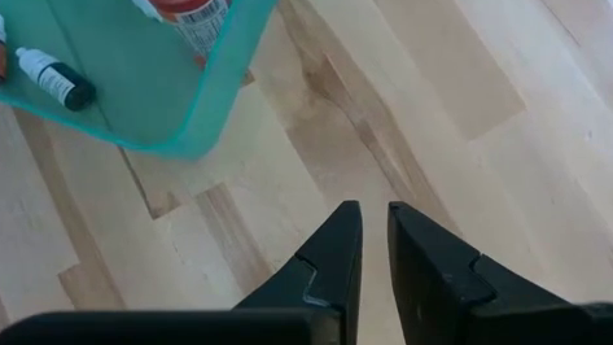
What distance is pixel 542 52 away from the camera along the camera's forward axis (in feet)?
0.805

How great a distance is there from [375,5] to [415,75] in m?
0.052

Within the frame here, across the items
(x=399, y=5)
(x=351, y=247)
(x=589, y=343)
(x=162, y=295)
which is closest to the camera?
(x=589, y=343)

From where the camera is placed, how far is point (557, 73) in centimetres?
24.2

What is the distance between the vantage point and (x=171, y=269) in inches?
9.37

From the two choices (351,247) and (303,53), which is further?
(303,53)

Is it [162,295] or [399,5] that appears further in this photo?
[399,5]

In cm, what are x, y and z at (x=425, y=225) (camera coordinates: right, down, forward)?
(2.6, 1.1, 9.1)

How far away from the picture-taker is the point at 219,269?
236mm

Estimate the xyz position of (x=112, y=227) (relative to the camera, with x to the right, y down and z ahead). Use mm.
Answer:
(-107, 30, 244)

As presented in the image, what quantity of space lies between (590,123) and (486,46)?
0.077 meters

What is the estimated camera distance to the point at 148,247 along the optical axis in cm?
24.1

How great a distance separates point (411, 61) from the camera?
0.250 meters

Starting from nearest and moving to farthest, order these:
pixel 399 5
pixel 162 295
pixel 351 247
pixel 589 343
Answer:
pixel 589 343, pixel 351 247, pixel 162 295, pixel 399 5

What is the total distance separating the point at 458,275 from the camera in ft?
0.224

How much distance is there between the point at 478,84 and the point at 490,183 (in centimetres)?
6.0

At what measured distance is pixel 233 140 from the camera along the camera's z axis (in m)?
0.248

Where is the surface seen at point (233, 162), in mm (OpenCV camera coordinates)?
(-41, -6, 246)

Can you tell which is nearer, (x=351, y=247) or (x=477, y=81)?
(x=351, y=247)

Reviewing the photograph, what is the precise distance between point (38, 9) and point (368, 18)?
20.3 cm

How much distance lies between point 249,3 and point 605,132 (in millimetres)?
216

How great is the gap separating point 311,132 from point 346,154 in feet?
0.079

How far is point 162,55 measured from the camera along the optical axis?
0.847 feet
